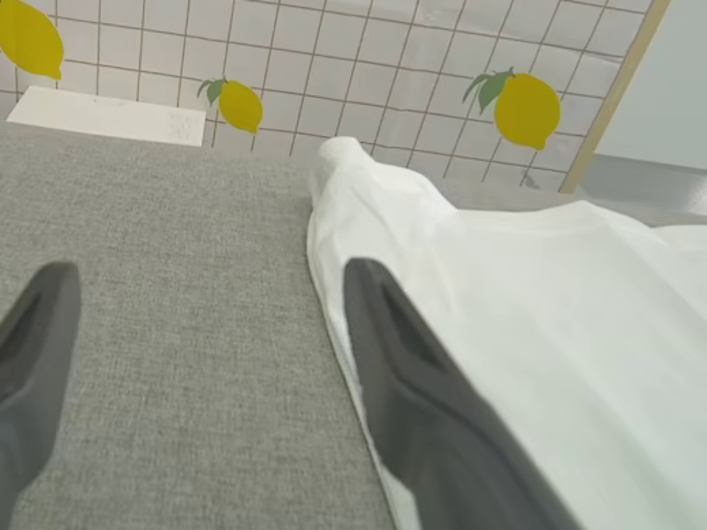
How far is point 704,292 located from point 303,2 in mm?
547

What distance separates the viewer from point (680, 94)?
102.3 centimetres

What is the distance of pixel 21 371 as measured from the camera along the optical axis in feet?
0.260

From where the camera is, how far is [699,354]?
0.239 meters

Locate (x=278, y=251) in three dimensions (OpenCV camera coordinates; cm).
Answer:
(-2.6, -0.5, 23.2)

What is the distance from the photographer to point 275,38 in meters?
0.721

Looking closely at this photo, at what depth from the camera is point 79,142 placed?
0.903ft

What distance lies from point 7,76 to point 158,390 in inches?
26.79

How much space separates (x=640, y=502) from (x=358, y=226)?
106 millimetres

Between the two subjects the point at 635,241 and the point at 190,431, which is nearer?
the point at 190,431

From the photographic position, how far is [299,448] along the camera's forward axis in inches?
6.58

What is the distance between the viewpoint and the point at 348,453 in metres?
0.170

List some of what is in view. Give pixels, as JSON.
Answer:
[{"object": "small white box", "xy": [106, 117]}]

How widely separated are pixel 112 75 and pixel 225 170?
20.72 inches

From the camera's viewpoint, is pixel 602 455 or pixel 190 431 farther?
pixel 602 455

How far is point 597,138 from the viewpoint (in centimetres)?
84.7

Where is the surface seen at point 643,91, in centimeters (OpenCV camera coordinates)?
(38.1, -23.6, 101.2)

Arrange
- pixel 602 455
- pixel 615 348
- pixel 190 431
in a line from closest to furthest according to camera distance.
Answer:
pixel 190 431
pixel 602 455
pixel 615 348
